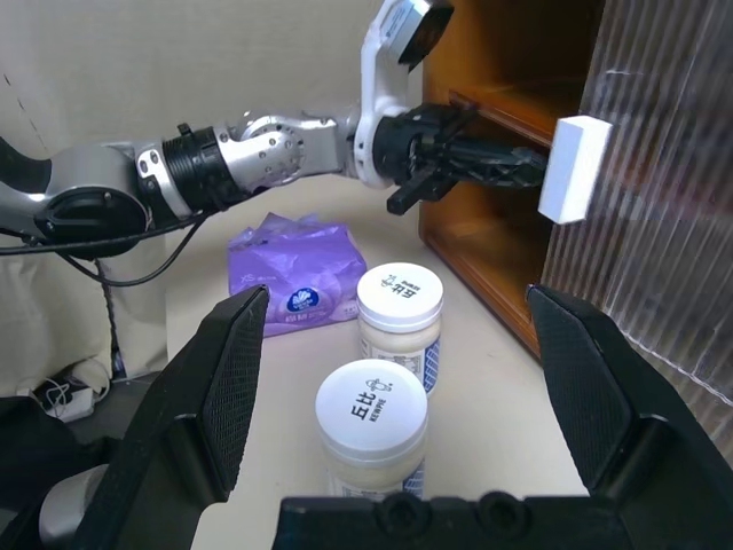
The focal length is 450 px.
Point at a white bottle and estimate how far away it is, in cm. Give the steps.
Position in the image: (370, 401)
Edges: (320, 430), (426, 430)
Apparent span = 426 - 320 = 106 px
Actual span: about 4.4 cm
Distance from the camera = focal length * actual span / apparent span = 450 * 4.4 / 106 = 18.7 cm
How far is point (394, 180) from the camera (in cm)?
32.8
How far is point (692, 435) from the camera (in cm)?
6.4
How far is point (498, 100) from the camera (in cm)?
32.9
